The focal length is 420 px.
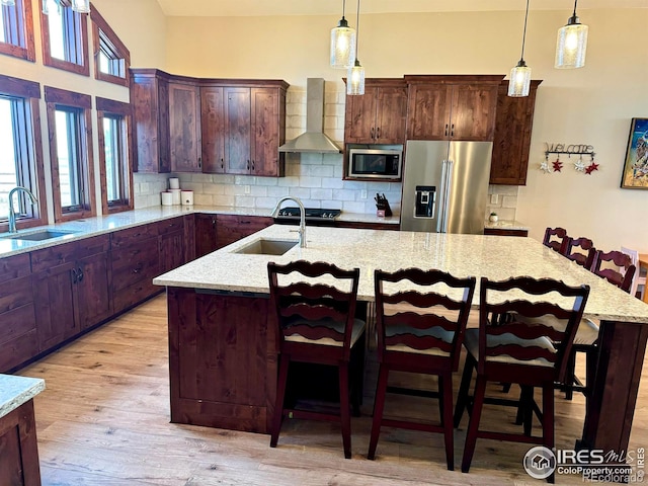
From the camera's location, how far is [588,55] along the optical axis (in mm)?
4750

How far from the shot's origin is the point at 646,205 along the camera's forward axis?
4859 mm

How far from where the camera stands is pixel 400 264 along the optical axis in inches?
102

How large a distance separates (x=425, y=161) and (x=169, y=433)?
3565 millimetres

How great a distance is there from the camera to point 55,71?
3.68 m

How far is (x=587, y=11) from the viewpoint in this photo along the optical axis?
15.4 feet

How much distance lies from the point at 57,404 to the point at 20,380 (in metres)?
1.76

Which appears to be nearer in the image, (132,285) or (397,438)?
(397,438)

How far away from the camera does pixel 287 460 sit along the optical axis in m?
2.16

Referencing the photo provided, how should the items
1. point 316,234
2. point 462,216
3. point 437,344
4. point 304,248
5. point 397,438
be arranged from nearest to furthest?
point 437,344, point 397,438, point 304,248, point 316,234, point 462,216

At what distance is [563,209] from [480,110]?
1663 millimetres

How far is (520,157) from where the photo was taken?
4.78 metres

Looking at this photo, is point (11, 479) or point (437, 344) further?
point (437, 344)

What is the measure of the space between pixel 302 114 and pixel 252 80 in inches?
29.2

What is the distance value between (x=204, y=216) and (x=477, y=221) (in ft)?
10.7

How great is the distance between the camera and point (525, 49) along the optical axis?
4859mm

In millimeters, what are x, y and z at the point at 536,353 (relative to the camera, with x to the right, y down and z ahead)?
(971, 508, 1912)

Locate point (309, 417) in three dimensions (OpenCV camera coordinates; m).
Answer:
(-0.08, 0.91, 2.18)

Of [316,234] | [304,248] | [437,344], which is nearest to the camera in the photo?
[437,344]

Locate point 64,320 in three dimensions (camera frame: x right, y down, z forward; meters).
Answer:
(-2.04, 0.61, 3.28)

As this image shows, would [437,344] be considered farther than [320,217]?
No

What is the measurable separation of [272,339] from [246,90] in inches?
149

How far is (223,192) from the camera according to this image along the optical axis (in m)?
5.79
